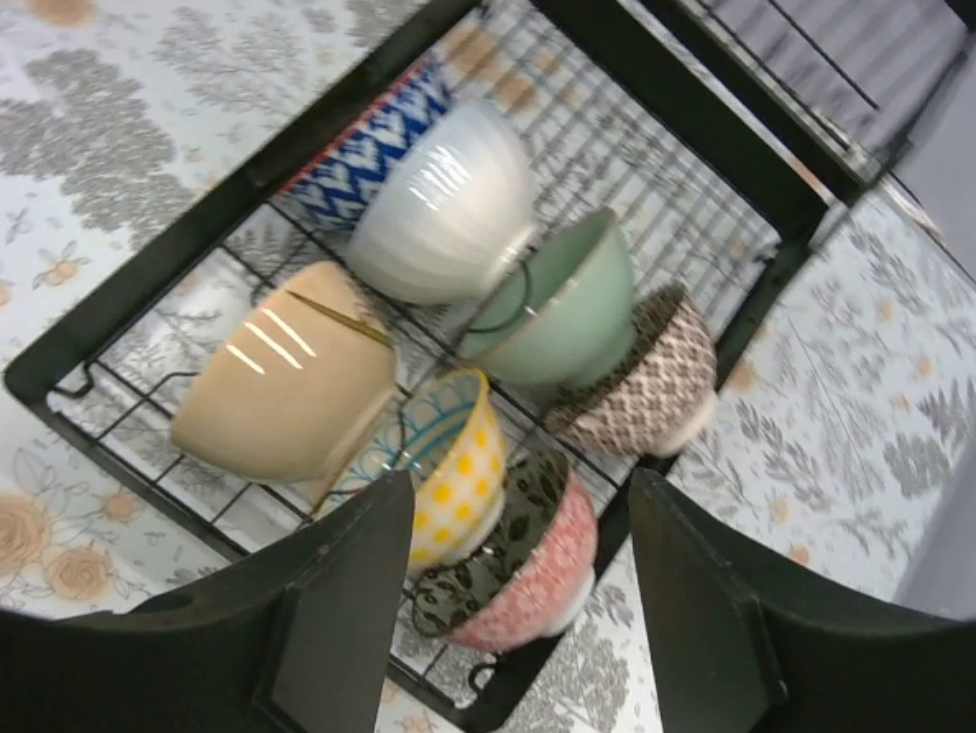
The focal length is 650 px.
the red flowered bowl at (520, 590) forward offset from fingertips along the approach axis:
38 mm.
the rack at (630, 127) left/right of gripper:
Right.
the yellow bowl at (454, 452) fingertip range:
134 mm.
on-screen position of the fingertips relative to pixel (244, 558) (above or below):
Above.
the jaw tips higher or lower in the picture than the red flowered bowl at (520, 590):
Higher.
